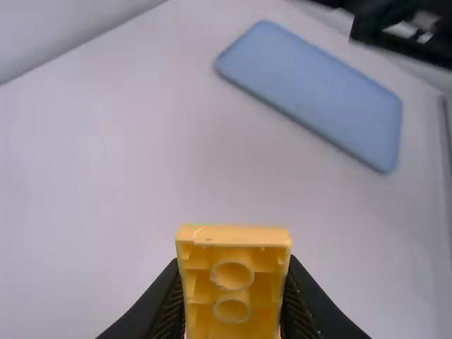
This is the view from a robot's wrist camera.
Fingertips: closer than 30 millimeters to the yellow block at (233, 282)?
Yes
